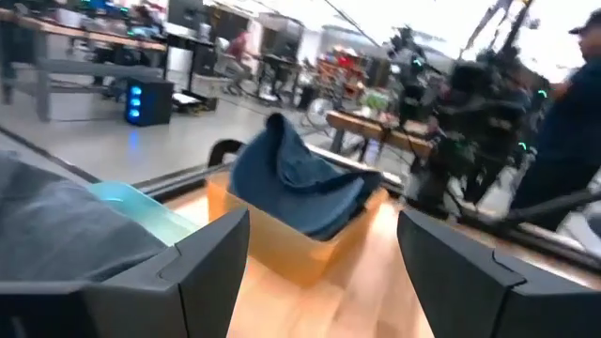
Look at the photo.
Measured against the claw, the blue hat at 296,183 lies left.
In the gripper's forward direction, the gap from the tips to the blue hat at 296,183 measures 333 mm.
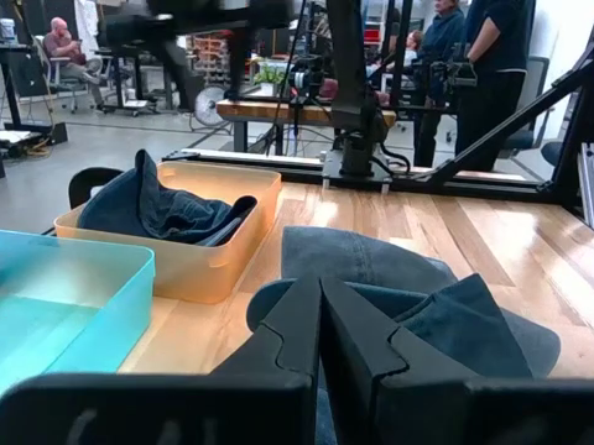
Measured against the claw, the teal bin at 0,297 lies left.
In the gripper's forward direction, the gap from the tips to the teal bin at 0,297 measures 245 mm.
